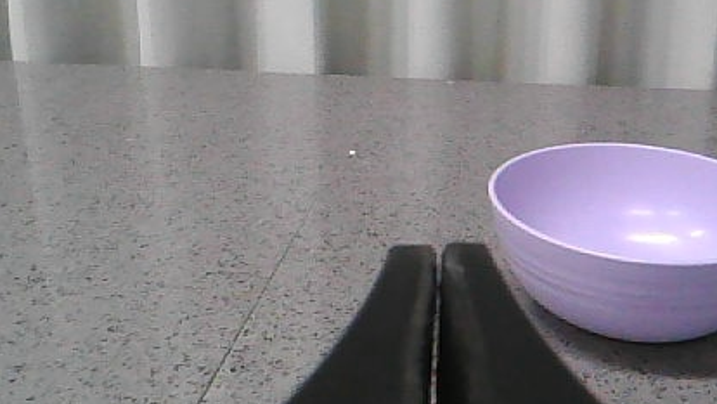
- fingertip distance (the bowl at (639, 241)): 13.1 in
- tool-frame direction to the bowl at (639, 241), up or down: down
